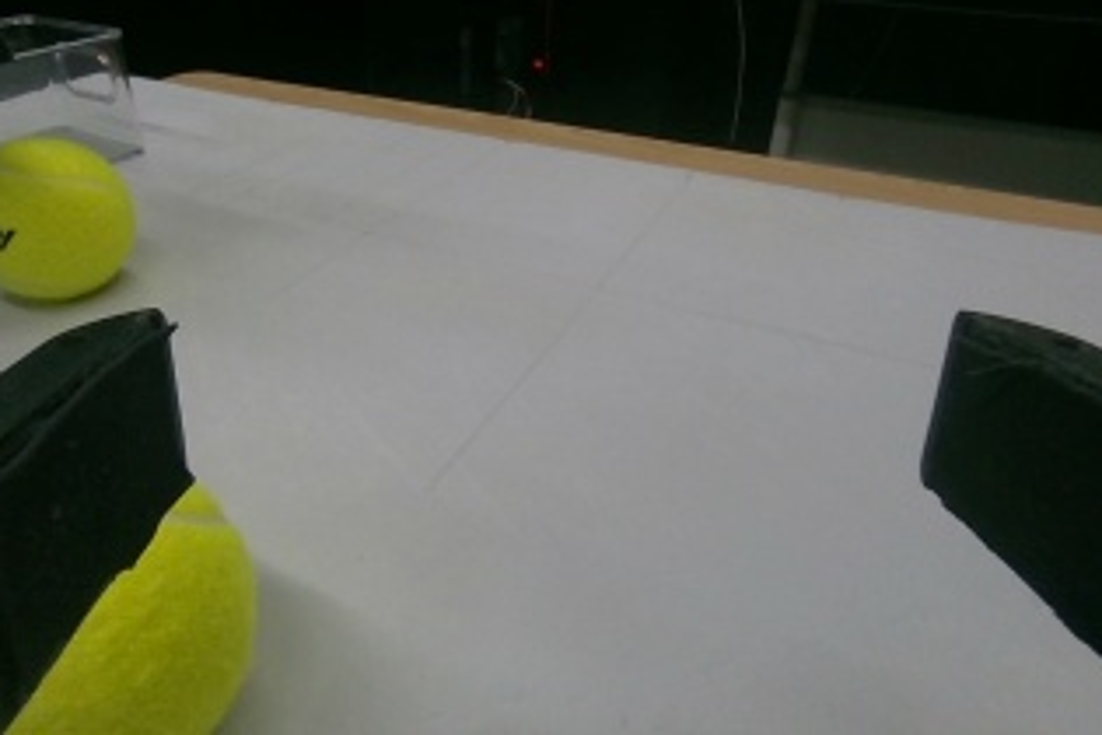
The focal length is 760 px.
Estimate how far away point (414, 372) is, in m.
0.28
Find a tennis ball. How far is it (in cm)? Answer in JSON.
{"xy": [43, 204], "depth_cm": 28.9}
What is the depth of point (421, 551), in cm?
20.7
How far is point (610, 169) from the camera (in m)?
0.44
